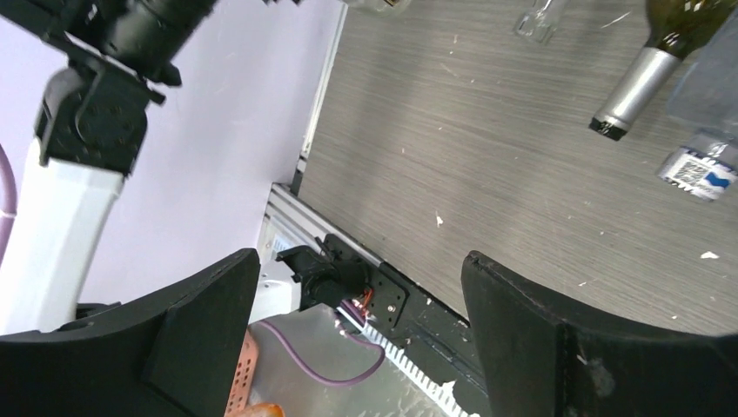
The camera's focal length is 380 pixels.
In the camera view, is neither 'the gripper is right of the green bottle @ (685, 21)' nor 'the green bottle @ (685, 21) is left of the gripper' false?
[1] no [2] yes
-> 1
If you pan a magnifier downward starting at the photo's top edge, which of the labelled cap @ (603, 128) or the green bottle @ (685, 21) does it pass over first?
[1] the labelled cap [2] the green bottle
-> 2
